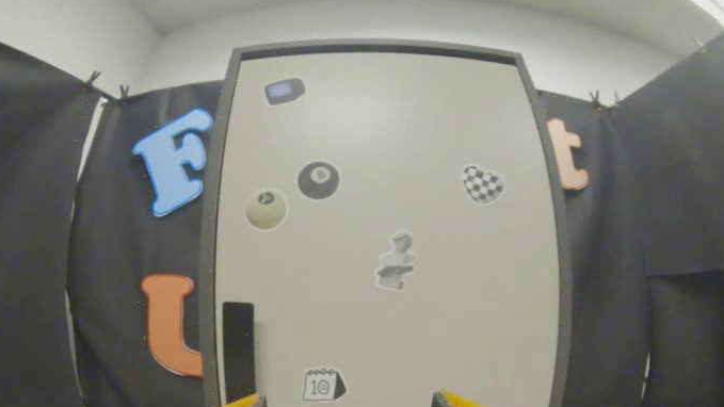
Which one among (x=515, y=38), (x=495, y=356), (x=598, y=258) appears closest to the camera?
(x=495, y=356)

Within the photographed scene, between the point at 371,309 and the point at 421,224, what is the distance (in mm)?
104

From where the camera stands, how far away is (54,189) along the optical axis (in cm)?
73.9

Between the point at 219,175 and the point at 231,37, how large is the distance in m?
1.853

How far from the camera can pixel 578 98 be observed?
41.35 inches

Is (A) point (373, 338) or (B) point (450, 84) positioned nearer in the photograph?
(A) point (373, 338)

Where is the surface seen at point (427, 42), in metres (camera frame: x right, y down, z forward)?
(0.088, -0.253, 0.418)

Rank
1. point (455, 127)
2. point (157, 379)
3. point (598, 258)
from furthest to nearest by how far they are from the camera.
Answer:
point (598, 258) → point (157, 379) → point (455, 127)

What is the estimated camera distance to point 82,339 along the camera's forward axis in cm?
67.7

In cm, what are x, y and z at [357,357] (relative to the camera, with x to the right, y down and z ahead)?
(-0.2, 16.2, 29.3)

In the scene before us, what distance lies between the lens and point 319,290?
1.028 ft

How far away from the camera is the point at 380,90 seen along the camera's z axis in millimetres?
386

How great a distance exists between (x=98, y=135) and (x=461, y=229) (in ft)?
3.915

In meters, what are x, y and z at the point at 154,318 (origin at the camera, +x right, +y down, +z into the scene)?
(-0.531, 0.311, 0.729)

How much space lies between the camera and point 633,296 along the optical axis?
808 millimetres

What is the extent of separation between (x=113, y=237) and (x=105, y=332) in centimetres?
31.3

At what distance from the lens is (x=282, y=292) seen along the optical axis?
1.029 feet

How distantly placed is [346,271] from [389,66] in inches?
11.20

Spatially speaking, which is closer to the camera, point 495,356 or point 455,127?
point 495,356

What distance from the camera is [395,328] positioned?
0.301m

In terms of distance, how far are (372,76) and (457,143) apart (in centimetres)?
13.7

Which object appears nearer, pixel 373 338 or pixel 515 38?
pixel 373 338

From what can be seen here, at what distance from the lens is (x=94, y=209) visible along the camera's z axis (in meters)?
0.827
